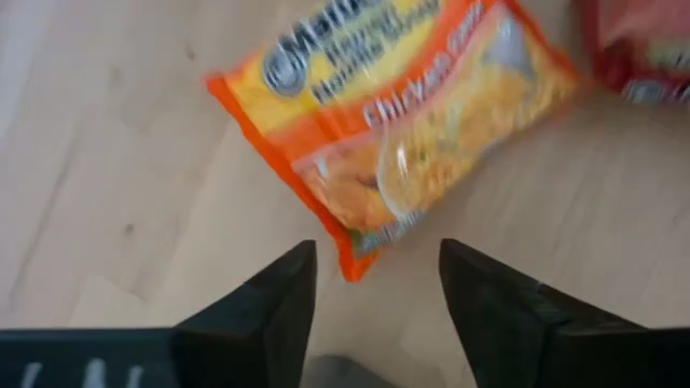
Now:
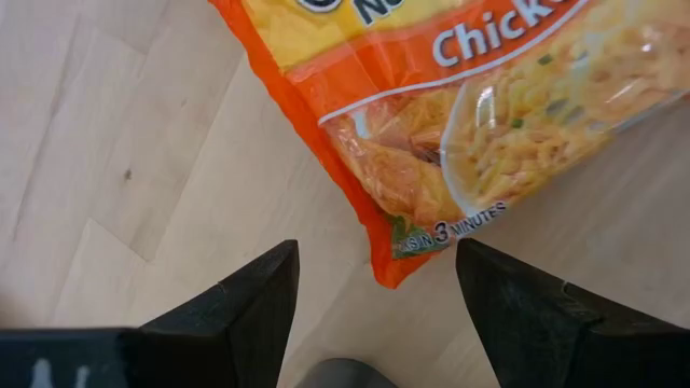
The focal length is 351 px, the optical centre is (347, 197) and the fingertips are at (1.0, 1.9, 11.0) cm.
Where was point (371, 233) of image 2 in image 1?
[339, 244]
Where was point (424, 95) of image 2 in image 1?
[361, 144]
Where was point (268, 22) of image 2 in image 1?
[252, 105]
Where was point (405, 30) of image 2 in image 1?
[346, 106]
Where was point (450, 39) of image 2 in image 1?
[374, 110]
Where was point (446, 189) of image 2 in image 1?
[384, 204]
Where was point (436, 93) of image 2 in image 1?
[369, 142]
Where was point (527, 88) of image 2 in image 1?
[425, 136]
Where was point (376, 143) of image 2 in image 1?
[334, 179]
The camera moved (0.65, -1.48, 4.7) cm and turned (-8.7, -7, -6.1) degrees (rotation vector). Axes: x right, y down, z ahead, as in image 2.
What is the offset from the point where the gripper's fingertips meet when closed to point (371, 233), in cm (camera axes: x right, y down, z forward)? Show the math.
Match in image 1: (339, 244)
Lens distortion: small
Without the rotation = (339, 244) rotated by (8.7, 7, 6.1) degrees = (380, 192)
Shift in y = 192 - 233 = -41 px
Pixels from centre = 192 - 197 = -5 px
Depth = (focal length * move down - pixels from centre * move ahead) / shift = (351 * (-1.48) - (-5) * 4.7) / (-41) = (-519.48 - (-23.5)) / (-41) = -495.98 / (-41) = 12.1 cm
Right of the camera = (x - centre x) * depth / focal length = (371 - 347) * 12.1 / 351 = 0.8 cm
Down from the camera = (y - centre y) * depth / focal length = (233 - 197) * 12.1 / 351 = 1.2 cm
From the fingertips = (right, down, depth) - fingertips = (0.8, 1.2, 12.1) - (1.0, 1.9, 11.0) = (-0.2, -0.7, 1.1) cm
Between the fingers? maybe
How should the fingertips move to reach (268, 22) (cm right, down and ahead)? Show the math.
Match in image 1: (252, 105)
Lens distortion: small
Without the rotation = (252, 105) rotated by (8.7, 7, 6.1) degrees = (306, 40)
Shift in x = 306 - 268 = 38 px
Pixels from centre = 306 - 347 = -41 px
Depth = (focal length * move right - pixels from centre * move ahead) / shift = (351 * 0.65 - (-41) * 4.7) / 38 = (228.15 - (-192.7)) / 38 = 420.85 / 38 = 11.1 cm
Right of the camera = (x - centre x) * depth / focal length = (268 - 347) * 11.1 / 351 = -2.5 cm
Down from the camera = (y - centre y) * depth / focal length = (22 - 197) * 11.1 / 351 = -5.5 cm
From the fingertips = (right, down, depth) - fingertips = (-2.5, -5.5, 11.1) - (1.0, 1.9, 11.0) = (-3.5, -7.4, 0.1) cm
Between the fingers? no
